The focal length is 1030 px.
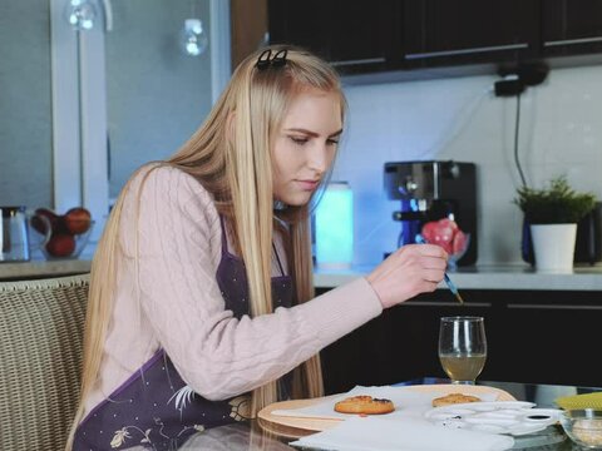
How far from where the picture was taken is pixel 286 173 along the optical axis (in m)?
1.66

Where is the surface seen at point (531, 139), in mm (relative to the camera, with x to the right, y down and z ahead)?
(852, -318, 3797)

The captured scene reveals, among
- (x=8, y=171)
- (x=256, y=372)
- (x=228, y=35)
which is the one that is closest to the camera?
(x=256, y=372)

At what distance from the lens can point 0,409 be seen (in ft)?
5.37

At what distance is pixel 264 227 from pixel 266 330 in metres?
0.23

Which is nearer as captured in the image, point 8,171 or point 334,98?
point 334,98

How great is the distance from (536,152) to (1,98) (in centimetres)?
190

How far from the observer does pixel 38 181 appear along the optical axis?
3546 millimetres

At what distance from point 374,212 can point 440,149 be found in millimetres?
367

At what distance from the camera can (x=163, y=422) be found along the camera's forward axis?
1.56 metres

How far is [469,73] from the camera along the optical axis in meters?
3.85

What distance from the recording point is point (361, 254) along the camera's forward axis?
410 cm

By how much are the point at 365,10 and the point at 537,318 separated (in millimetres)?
1332

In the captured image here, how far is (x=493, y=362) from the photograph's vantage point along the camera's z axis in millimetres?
3275

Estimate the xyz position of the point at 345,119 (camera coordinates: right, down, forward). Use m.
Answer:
(0.08, -0.19, 1.87)

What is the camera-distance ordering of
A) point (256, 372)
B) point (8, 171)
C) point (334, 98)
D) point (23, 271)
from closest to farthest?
point (256, 372) < point (334, 98) < point (23, 271) < point (8, 171)

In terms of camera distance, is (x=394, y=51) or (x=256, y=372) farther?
(x=394, y=51)

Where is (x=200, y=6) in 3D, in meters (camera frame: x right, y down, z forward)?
(-0.42, -0.91, 4.25)

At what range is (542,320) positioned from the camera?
3.19 meters

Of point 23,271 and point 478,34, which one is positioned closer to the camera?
point 23,271

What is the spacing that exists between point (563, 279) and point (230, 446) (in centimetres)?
208

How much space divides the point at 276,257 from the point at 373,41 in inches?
82.5

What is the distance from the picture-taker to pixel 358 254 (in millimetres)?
4107
